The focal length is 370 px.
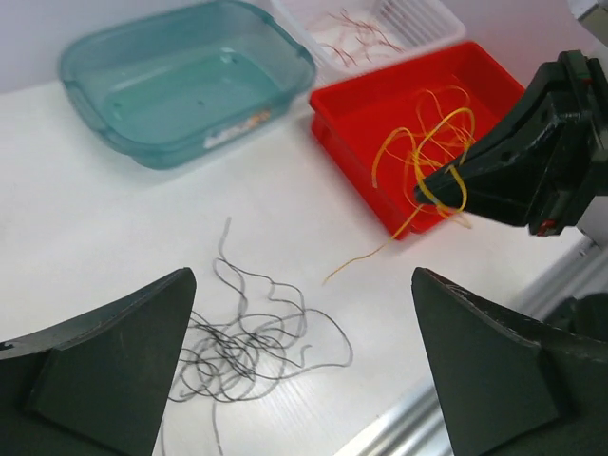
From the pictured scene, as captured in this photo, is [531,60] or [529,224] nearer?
[529,224]

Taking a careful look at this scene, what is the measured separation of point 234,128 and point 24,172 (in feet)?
1.02

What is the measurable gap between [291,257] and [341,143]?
19.6cm

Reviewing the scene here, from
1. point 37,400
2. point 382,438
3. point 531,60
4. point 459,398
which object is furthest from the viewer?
point 531,60

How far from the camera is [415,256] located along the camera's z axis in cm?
59.3

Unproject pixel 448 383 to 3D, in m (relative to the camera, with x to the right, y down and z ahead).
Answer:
(0.048, 0.044, 0.112)

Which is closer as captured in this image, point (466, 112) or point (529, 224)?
point (529, 224)

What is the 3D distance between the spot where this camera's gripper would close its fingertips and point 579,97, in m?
0.18

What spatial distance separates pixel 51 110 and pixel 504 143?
0.66 metres

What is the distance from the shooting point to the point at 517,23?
2.289 ft

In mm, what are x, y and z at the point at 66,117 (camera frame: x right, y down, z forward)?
(-362, -198, 601)

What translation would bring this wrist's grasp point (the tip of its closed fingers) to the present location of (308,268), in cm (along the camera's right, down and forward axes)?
(2.5, 2.6, 40.1)

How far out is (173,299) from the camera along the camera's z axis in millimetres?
128

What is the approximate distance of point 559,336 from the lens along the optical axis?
78 mm

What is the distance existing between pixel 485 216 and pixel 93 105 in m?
0.53

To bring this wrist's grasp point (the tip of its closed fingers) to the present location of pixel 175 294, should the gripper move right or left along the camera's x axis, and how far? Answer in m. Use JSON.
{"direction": "left", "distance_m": 0.039}

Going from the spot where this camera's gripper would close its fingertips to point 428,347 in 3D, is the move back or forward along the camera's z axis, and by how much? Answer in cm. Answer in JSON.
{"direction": "back", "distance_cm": 1.9}

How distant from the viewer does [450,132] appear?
72.7cm

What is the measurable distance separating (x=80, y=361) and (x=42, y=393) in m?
0.01

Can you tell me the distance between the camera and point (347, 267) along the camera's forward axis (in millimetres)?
562

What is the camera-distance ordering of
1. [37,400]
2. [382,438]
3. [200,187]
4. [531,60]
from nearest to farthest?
[37,400] < [382,438] < [200,187] < [531,60]

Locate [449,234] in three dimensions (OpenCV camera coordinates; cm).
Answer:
(27.0, -0.9, 62.7)

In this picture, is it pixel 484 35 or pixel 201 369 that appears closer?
pixel 201 369

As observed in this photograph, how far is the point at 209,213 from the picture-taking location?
56.5 centimetres

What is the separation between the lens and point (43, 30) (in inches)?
21.84

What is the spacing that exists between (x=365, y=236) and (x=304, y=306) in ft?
0.51

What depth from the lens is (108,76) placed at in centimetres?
61.2
